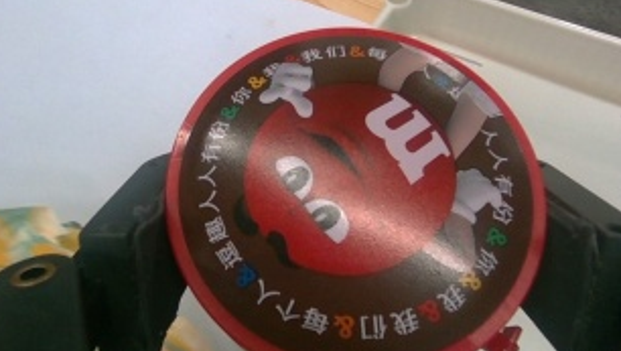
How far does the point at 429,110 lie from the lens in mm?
83

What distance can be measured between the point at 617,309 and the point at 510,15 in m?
0.216

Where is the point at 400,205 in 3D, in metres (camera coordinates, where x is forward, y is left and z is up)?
(0.077, -0.016, -0.005)

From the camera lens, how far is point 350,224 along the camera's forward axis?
0.247 ft

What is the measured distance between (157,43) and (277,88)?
26.0cm

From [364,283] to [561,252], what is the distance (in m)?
0.034

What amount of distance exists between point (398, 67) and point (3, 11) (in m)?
0.381

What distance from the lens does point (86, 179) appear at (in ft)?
0.848

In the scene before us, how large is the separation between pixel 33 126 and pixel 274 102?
0.863 ft

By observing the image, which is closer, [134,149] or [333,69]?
[333,69]

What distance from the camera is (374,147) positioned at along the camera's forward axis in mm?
80

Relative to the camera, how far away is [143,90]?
11.36 inches

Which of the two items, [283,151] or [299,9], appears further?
[299,9]

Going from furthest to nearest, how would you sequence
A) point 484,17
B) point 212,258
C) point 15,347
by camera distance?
1. point 484,17
2. point 212,258
3. point 15,347

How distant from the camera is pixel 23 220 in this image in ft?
0.634

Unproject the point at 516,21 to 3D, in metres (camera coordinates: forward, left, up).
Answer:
(0.246, -0.116, 0.087)

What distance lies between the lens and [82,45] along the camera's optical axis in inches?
12.33

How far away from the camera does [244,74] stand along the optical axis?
83mm

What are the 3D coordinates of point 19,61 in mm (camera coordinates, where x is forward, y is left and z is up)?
(309, 210, 82)

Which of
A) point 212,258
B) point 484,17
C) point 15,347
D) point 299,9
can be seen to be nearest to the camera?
point 15,347

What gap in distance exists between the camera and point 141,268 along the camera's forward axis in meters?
0.068

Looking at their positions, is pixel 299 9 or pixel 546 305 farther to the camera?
pixel 299 9
